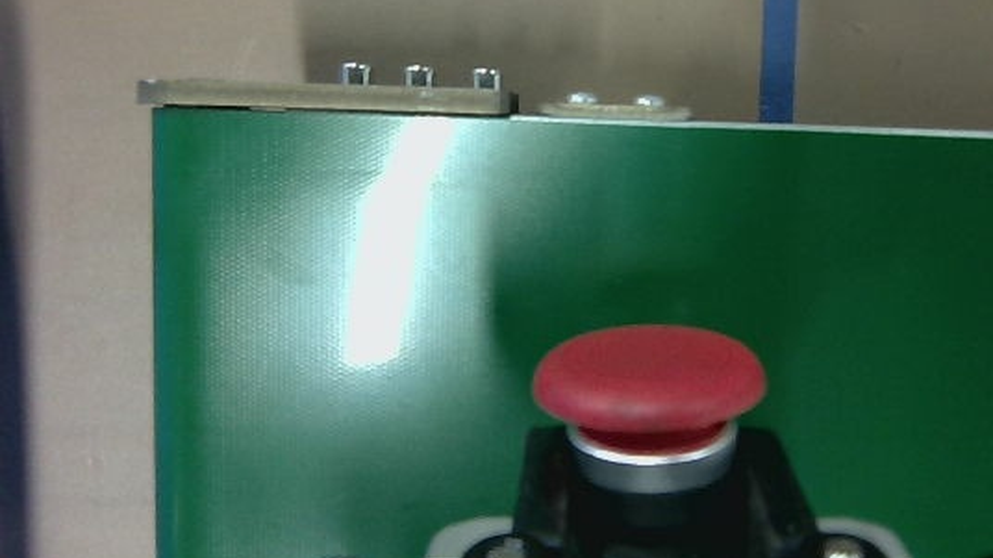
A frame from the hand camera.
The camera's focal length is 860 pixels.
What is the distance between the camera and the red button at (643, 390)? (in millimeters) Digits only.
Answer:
136
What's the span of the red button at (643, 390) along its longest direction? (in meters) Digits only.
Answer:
0.04
